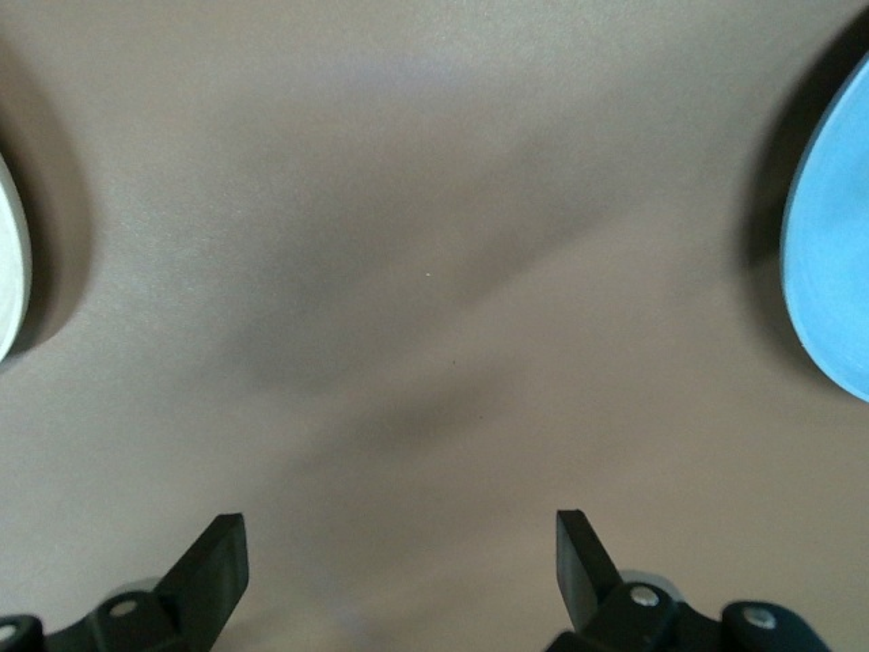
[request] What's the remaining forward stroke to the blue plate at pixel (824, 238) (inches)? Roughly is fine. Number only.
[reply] 2
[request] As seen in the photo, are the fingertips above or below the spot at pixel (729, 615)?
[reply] above
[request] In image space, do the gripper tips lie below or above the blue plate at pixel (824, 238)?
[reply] below
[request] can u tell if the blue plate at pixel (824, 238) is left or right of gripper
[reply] right
